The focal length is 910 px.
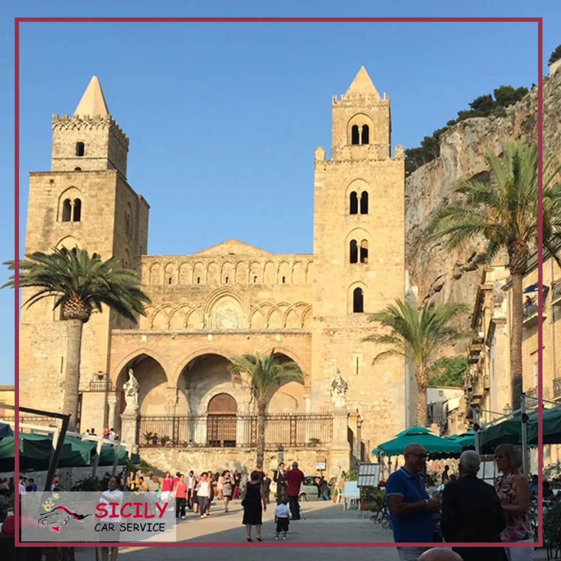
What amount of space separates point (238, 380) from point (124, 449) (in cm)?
1752

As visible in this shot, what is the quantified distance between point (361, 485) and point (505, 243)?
24.3 ft

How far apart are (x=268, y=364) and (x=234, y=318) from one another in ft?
34.7

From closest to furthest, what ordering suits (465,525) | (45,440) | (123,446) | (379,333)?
(465,525) < (45,440) < (123,446) < (379,333)

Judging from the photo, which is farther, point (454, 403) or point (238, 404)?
point (454, 403)

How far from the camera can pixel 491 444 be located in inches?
514

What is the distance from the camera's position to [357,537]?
48.5ft

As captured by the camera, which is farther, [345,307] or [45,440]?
[345,307]

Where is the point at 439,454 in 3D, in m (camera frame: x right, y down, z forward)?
(3.31, 3.61, 18.97)

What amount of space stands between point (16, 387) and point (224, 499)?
57.2 ft

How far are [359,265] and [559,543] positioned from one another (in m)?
31.3

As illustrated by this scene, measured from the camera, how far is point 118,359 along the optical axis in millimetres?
40875

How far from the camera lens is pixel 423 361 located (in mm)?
32844

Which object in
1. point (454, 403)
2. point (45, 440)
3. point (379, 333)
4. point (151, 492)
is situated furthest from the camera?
point (454, 403)

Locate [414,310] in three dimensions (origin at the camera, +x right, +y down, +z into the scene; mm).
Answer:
(5020, 1117, 34125)

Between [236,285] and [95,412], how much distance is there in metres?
10.4

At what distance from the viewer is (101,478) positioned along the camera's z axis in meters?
25.5

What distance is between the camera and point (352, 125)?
4397 cm

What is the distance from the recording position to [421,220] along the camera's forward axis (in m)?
73.0

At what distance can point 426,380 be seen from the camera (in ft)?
107

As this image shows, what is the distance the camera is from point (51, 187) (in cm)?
4422

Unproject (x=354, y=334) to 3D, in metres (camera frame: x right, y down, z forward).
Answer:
(3.20, 2.36, 39.75)

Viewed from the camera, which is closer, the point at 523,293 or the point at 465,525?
the point at 465,525
